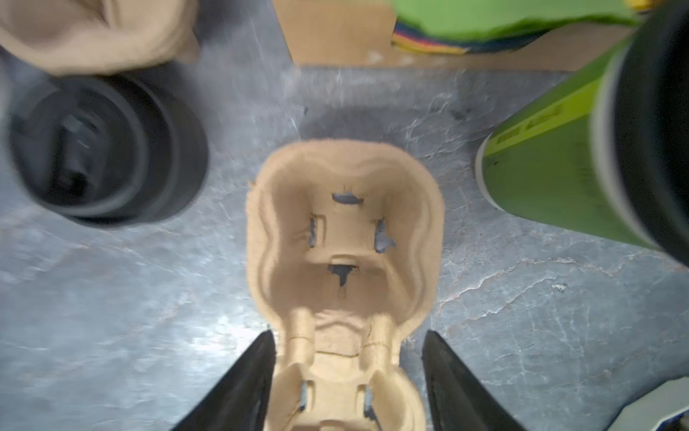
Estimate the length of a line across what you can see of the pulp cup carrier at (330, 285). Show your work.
Physical size: about 10.2 cm
Edges: (248, 285), (437, 285)
Size in the image = 437 - 248 = 189 px
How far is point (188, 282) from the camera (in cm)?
17.5
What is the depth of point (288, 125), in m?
0.173
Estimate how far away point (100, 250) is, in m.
0.175
